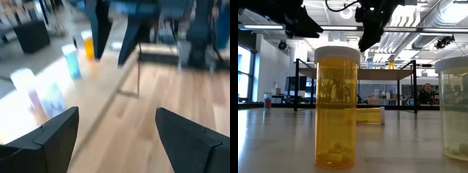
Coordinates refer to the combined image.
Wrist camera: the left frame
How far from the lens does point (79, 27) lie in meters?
4.32

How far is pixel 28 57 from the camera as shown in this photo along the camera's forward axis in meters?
3.00

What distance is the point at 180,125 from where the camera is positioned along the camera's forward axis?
0.264 ft

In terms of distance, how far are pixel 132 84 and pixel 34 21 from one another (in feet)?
10.56

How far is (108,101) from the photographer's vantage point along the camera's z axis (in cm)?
26.5

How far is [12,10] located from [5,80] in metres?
1.71

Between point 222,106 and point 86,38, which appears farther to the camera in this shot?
point 222,106

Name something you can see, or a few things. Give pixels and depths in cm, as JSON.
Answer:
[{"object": "white bottle", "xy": [24, 79], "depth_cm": 22.6}]

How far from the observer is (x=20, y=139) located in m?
0.06

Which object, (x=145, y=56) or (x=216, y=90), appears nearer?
(x=216, y=90)

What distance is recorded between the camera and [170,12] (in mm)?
207

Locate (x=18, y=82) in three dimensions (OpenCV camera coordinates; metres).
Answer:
(-0.144, -0.007, 0.224)

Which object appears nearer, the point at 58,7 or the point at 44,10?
the point at 44,10

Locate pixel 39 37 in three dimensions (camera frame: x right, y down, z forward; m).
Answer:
(-1.580, -1.018, 3.157)

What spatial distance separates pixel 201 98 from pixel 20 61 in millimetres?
3215

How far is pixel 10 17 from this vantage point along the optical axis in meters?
3.39

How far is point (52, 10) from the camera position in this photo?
4776 millimetres

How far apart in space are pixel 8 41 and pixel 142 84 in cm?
380.9
